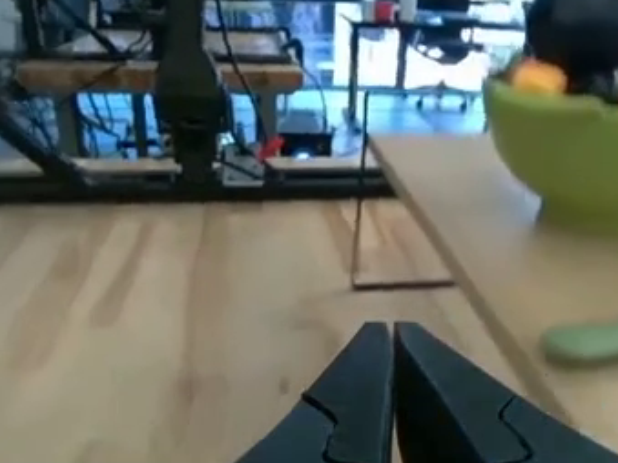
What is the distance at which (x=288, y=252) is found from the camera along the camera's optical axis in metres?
0.621

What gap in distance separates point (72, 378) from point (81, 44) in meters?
1.616

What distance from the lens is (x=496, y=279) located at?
25.7 centimetres

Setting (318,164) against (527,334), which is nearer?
(527,334)

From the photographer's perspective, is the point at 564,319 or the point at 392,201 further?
the point at 392,201

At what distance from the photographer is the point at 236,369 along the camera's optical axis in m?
0.438

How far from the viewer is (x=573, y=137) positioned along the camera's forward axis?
25.5cm

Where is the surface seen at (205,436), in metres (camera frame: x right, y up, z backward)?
(-0.065, -0.130, -0.374)

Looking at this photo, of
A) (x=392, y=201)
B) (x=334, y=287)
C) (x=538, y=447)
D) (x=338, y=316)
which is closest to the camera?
(x=538, y=447)

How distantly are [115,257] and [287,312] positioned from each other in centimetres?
20.5

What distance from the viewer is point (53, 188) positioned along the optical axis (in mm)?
732

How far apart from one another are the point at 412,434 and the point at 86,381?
1.263 feet

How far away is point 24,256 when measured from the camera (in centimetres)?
60.7

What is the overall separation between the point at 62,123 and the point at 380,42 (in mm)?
2974

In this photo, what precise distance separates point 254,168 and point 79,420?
449mm

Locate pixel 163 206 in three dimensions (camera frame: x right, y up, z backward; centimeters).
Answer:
(-17.7, 2.9, -73.9)

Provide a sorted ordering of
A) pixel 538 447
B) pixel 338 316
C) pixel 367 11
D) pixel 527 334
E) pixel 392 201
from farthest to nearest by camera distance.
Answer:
pixel 367 11 → pixel 392 201 → pixel 338 316 → pixel 527 334 → pixel 538 447

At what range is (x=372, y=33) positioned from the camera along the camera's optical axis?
4.216 m

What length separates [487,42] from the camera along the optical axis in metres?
4.252

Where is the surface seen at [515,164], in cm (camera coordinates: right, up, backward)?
(10.5, 3.4, -29.6)

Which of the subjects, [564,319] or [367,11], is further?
[367,11]

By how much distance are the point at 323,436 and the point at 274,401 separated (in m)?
0.352

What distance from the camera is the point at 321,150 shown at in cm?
247.3
